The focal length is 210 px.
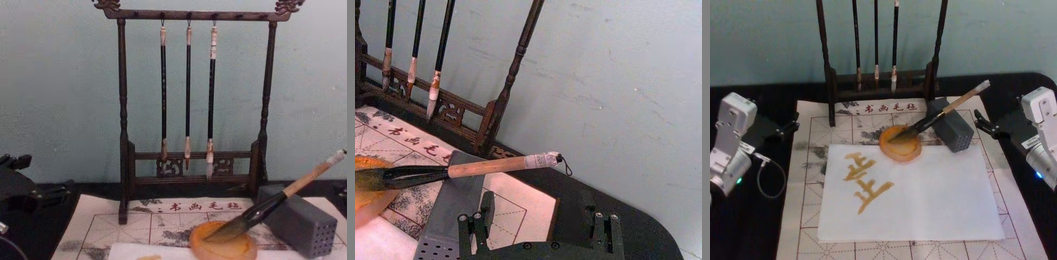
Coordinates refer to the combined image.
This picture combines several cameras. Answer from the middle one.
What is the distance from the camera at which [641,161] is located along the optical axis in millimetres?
399

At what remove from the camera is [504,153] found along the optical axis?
426 millimetres

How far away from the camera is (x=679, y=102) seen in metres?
0.347

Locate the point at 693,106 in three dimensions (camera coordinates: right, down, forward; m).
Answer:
(0.269, -0.040, 0.344)

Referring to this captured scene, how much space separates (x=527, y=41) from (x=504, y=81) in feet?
0.507

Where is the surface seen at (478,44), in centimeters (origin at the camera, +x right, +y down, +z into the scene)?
(-9.4, -16.5, 40.7)

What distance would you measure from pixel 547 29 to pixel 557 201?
0.959ft

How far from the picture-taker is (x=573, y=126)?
0.412 m

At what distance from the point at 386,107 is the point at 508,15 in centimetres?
29.3

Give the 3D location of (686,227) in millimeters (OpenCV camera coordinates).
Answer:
(317, 194, 422)

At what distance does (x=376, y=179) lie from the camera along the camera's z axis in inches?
8.88

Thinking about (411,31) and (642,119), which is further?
(411,31)

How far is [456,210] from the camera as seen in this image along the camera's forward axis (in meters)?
0.206

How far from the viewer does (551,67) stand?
0.385 meters

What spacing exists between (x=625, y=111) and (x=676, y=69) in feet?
0.323

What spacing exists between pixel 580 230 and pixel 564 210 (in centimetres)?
4.0

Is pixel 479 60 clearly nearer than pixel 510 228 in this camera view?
No

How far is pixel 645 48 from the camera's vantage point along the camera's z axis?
1.095ft

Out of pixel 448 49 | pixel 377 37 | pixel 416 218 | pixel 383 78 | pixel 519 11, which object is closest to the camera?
pixel 416 218

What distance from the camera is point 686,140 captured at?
14.36 inches

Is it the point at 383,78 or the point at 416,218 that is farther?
the point at 383,78

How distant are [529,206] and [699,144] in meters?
0.308

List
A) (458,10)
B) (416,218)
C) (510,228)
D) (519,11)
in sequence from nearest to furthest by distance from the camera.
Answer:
1. (416,218)
2. (510,228)
3. (519,11)
4. (458,10)
